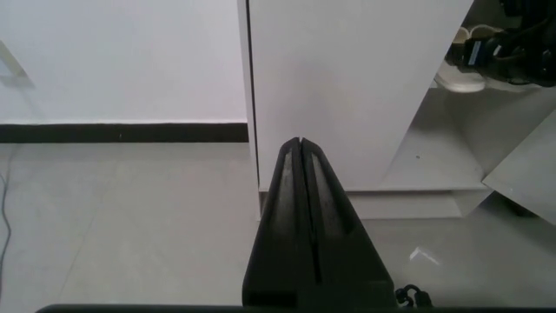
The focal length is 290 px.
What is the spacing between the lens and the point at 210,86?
0.615m

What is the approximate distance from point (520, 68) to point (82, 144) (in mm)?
868

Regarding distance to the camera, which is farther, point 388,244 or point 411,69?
point 388,244

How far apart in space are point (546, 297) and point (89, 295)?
0.856 metres

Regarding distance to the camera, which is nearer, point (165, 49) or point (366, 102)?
point (366, 102)

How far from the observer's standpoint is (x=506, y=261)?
567 millimetres

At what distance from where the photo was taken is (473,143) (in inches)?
21.69

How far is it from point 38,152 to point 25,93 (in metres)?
0.157

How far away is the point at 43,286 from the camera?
530 mm

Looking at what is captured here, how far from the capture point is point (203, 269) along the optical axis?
21.56 inches

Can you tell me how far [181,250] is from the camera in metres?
0.569

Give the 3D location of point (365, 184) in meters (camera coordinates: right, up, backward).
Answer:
(0.164, -0.044, -0.507)

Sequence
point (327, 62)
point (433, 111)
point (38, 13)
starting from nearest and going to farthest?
point (327, 62) → point (38, 13) → point (433, 111)

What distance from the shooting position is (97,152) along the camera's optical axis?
70.4 centimetres

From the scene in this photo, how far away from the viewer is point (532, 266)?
562mm

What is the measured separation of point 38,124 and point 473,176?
95.5 centimetres

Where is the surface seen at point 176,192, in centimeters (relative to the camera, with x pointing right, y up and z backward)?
(-21.9, -7.3, -64.4)
